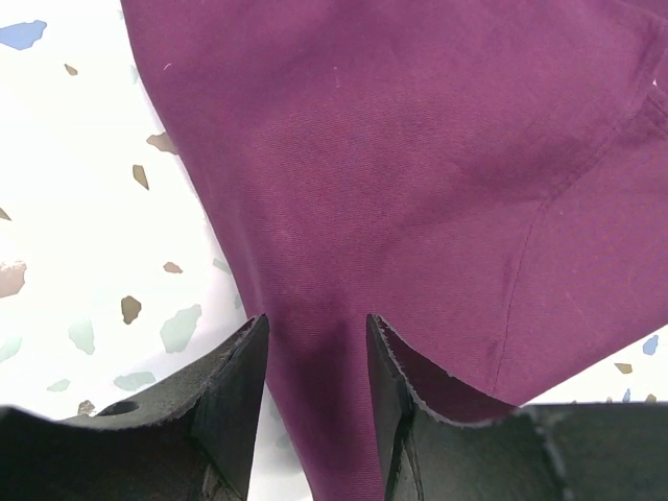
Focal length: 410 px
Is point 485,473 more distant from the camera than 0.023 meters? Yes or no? Yes
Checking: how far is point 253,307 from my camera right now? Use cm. 18.2 centimeters
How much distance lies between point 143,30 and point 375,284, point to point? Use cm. 15.3 centimeters
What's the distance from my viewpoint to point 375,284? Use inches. 7.1 inches
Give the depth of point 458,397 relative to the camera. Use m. 0.076 meters
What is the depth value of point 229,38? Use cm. 18.6 centimeters
